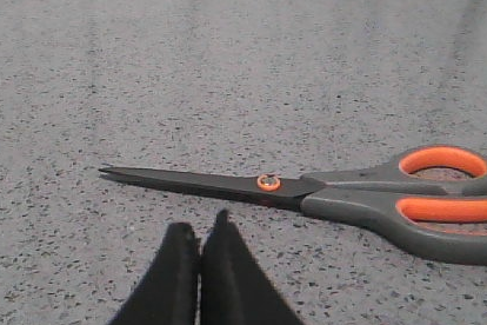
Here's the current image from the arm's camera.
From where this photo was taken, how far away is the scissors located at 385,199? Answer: ~25.0 centimeters.
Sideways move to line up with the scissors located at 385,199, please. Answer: Right by 8.1 centimeters.
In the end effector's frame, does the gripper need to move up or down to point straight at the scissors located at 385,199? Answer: Down.
